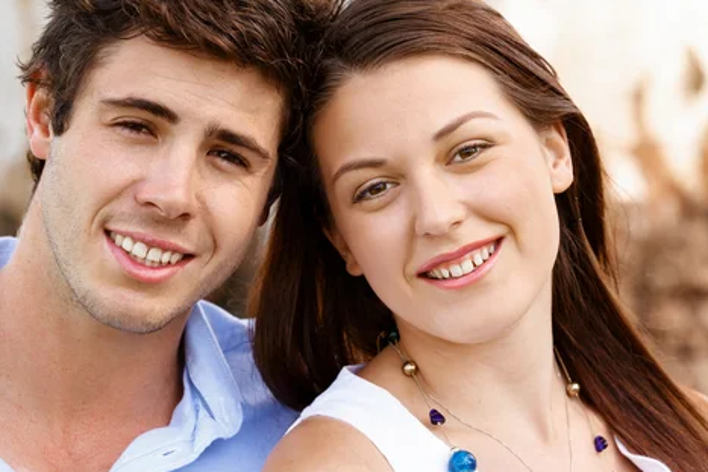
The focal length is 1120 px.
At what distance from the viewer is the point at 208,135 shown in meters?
2.37

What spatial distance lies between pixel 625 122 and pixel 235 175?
8.97 feet

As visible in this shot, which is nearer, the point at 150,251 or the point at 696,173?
the point at 150,251

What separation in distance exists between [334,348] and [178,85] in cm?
80

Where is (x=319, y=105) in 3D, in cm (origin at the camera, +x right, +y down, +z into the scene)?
(-8, -28, 241)

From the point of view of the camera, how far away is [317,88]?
2423 mm

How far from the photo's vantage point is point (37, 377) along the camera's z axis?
8.42 ft

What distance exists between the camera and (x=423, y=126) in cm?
224

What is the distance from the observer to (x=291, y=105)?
8.15 ft

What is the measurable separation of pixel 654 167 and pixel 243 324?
2496mm

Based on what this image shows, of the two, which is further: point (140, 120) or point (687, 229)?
point (687, 229)

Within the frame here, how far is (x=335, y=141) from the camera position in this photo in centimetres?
236

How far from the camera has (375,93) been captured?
2300 mm

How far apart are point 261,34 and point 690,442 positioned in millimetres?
1399

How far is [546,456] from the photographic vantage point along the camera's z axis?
2455mm

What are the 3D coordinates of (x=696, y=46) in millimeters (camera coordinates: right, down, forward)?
(1507, -834, 4860)

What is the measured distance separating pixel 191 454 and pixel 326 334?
18.7 inches

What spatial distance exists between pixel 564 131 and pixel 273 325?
834 mm

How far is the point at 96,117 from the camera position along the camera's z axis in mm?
2412

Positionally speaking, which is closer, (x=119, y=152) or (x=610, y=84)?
(x=119, y=152)

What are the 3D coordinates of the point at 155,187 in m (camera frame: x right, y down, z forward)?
(-0.41, -0.10, 2.31)
